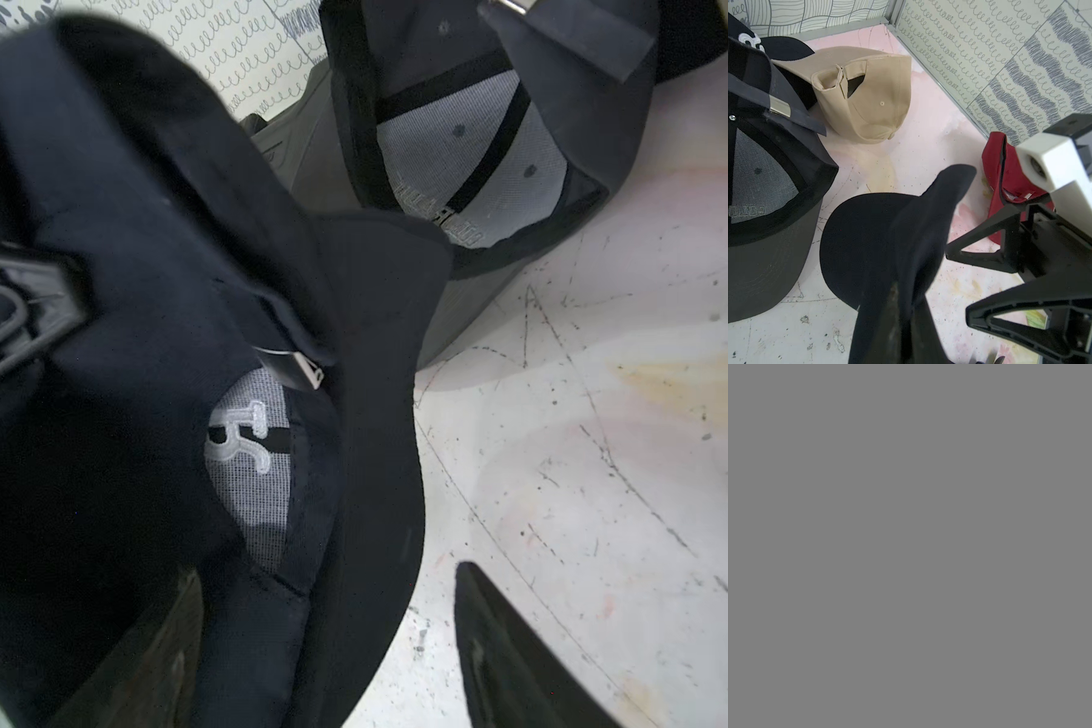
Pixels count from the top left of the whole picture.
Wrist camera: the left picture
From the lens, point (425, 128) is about 12 inches away.
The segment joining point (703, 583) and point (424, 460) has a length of 5 inches.
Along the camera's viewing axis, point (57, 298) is 4 inches out.
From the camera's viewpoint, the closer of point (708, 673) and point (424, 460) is point (708, 673).
